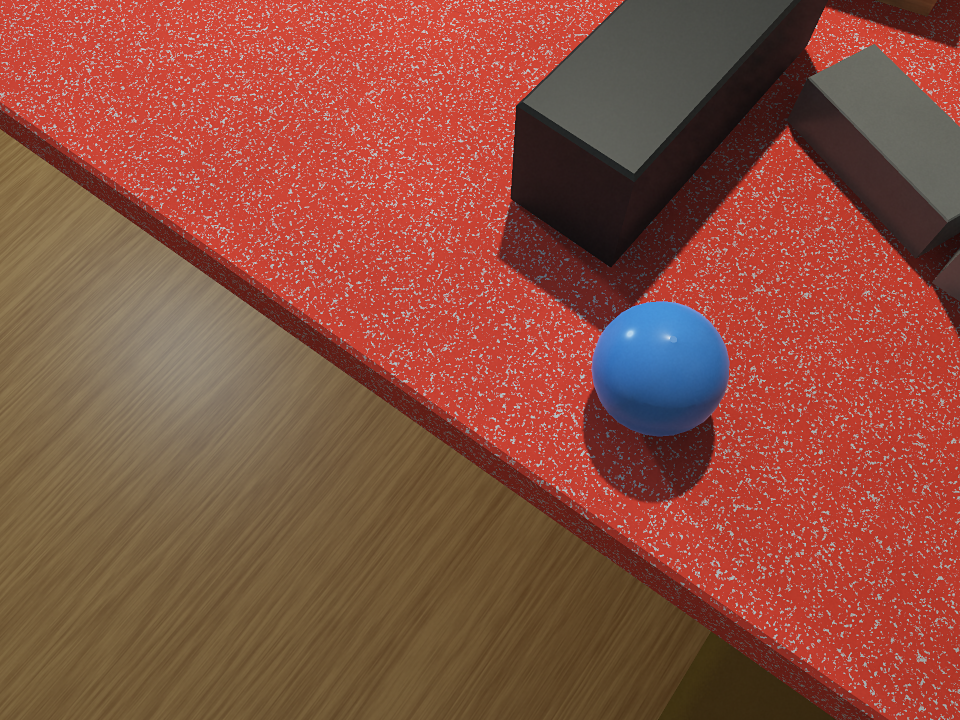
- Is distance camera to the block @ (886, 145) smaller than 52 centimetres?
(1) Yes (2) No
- 1
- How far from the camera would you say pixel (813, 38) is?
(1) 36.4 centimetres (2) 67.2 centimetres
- 1
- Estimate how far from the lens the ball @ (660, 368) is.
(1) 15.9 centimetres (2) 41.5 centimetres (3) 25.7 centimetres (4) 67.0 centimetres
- 3
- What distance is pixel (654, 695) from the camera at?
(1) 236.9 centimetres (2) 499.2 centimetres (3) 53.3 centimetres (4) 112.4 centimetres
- 4
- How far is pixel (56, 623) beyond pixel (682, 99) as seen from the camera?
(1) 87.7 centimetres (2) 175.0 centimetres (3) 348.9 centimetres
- 1
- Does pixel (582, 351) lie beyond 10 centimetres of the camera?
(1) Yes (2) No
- 1
